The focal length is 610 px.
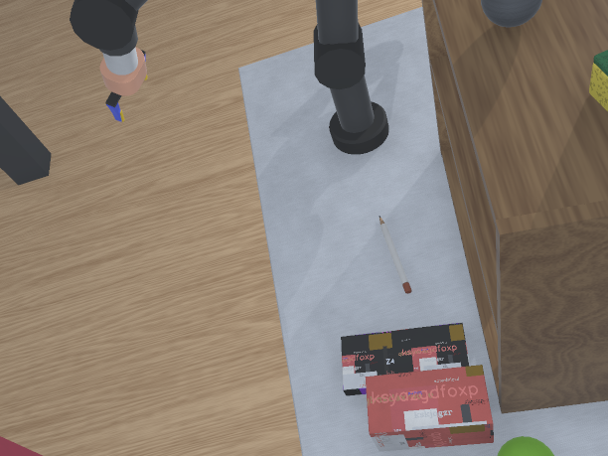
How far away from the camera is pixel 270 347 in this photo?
1.873 meters

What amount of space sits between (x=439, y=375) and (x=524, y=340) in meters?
0.160

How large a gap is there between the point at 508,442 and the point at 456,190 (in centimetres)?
38.8

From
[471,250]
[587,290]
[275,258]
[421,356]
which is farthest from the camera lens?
[275,258]

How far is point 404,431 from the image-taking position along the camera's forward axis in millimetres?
694

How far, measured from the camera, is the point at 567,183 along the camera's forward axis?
44.5 centimetres

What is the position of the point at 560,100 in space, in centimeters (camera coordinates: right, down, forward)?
(20.5, -10.2, 49.0)

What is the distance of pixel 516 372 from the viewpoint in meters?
0.642

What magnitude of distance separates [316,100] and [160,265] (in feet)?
3.966

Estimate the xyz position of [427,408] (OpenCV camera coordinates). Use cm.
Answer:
(14.0, 20.5, 69.8)

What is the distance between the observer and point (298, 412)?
0.814 meters

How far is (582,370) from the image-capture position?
645mm

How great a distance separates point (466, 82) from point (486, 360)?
15.95 inches

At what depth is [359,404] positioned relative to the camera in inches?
31.47

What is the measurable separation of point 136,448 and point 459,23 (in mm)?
1615

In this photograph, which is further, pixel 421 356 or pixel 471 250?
pixel 471 250

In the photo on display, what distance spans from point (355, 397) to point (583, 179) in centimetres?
46.5

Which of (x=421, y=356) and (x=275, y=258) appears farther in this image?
(x=275, y=258)

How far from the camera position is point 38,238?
2406 mm

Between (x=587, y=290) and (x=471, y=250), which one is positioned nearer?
(x=587, y=290)

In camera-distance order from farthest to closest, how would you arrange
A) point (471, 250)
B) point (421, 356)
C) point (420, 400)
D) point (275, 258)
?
point (275, 258)
point (471, 250)
point (421, 356)
point (420, 400)

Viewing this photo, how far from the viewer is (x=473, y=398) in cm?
69.1

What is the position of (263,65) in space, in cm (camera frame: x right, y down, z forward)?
(-8.2, -33.1, 124.7)
